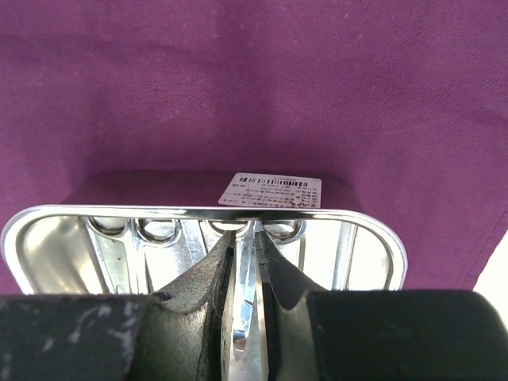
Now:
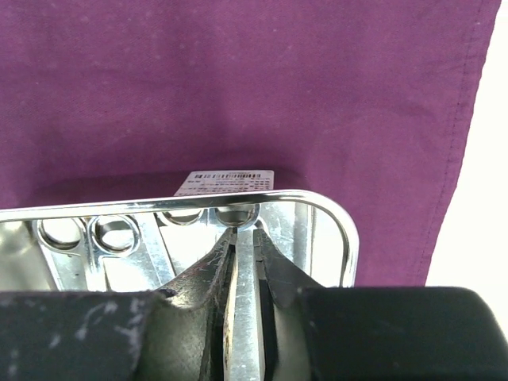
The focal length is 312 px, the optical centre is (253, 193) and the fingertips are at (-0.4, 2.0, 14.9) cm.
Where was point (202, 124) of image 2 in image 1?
[254, 112]
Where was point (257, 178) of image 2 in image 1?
[304, 187]
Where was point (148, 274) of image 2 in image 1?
[185, 265]
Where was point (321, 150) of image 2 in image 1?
[377, 153]
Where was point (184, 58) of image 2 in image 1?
[243, 39]
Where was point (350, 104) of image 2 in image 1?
[418, 106]
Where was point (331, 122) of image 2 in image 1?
[393, 124]
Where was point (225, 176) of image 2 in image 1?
[270, 182]
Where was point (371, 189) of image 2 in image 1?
[425, 199]
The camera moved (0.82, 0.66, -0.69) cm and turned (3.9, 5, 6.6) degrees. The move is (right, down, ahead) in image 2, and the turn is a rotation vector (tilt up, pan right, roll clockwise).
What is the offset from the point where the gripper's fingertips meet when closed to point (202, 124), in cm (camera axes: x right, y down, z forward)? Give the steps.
In image 1: (254, 112)
Lens distortion: small
Without the rotation = (254, 112) rotated by (-3.9, -5, -6.6) degrees = (219, 136)
Shift in x = 219 - 202 = 17 px
Pixels from centre = 219 - 253 = -34 px
Depth = (focal length * move right - pixels from centre * move ahead) / shift = (312 * 0.82 - (-34) * (-0.69)) / 17 = (255.84 - 23.46) / 17 = 232.38 / 17 = 13.7 cm
Right of the camera = (x - centre x) * depth / focal length = (202 - 253) * 13.7 / 312 = -2.2 cm
Down from the camera = (y - centre y) * depth / focal length = (124 - 193) * 13.7 / 312 = -3.0 cm
From the fingertips = (right, down, depth) - fingertips = (-2.2, -3.0, 13.7) - (-0.4, 2.0, 14.9) = (-1.8, -5.0, -1.2) cm
Would closing now pinch that exact spot? no
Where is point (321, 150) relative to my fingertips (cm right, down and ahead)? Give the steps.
In image 1: (377, 153)
Lens distortion: small
Without the rotation = (377, 153) rotated by (-3.9, -5, -6.6) degrees = (342, 163)
Shift in x = 342 - 321 = 21 px
Pixels from centre = 342 - 253 = 89 px
Depth = (focal length * move right - pixels from centre * move ahead) / shift = (312 * 0.82 - 89 * (-0.69)) / 21 = (255.84 - (-61.41)) / 21 = 317.25 / 21 = 15.1 cm
Right of the camera = (x - centre x) * depth / focal length = (321 - 253) * 15.1 / 312 = 3.3 cm
Down from the camera = (y - centre y) * depth / focal length = (150 - 193) * 15.1 / 312 = -2.1 cm
From the fingertips = (right, down, depth) - fingertips = (3.3, -2.1, 15.1) - (-0.4, 2.0, 14.9) = (3.7, -4.1, 0.2) cm
Would closing now pinch that exact spot? no
